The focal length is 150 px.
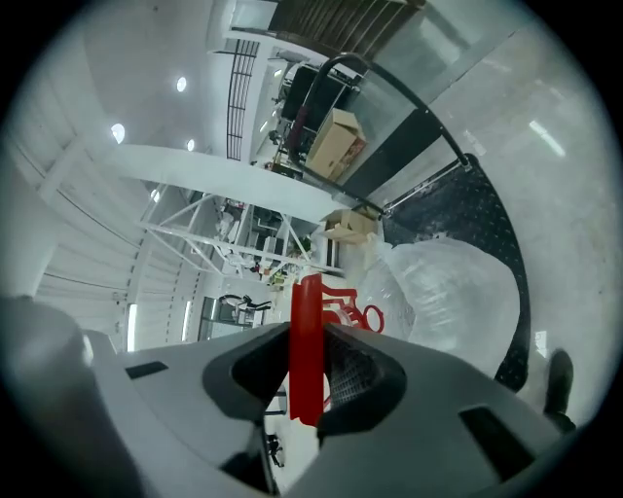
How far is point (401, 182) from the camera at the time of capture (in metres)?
0.952

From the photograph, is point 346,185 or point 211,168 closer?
point 346,185

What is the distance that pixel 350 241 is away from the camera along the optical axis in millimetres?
1323

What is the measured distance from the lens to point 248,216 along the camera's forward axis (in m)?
1.431

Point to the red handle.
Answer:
(308, 340)

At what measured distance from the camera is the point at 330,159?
3.667 feet

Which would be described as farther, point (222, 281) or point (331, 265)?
point (222, 281)

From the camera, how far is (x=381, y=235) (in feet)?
3.528

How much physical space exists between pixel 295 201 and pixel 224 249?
2.464 ft

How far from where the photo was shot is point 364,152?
3.227 feet

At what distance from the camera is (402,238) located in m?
0.698

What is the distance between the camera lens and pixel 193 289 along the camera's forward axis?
4649 mm

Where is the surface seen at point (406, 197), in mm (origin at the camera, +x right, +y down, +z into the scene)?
(541, -299, 686)

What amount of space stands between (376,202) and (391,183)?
20.9 cm

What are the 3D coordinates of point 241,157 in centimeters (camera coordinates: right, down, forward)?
(-343.6, -504.7, 658.1)

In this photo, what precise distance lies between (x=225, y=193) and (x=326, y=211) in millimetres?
929

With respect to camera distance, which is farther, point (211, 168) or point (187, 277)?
point (187, 277)

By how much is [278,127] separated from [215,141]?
5764mm
